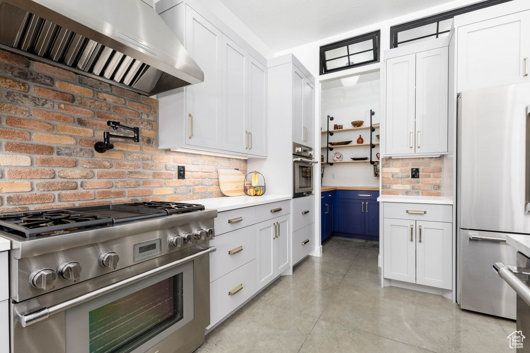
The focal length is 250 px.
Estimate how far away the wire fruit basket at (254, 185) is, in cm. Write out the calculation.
Edge pixels: (255, 171), (255, 196)
Physical size ≈ 29.2 cm
Apparent size = 196 - 171 = 25 px
Distance = focal length × physical size / apparent size = 250 × 29.2 / 25 = 292.0 cm
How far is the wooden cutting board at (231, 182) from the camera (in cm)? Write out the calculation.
Edge pixels: (230, 169), (230, 196)
Physical size ≈ 30.7 cm
Apparent size = 196 - 169 = 27 px
Distance = focal length × physical size / apparent size = 250 × 30.7 / 27 = 284.3 cm
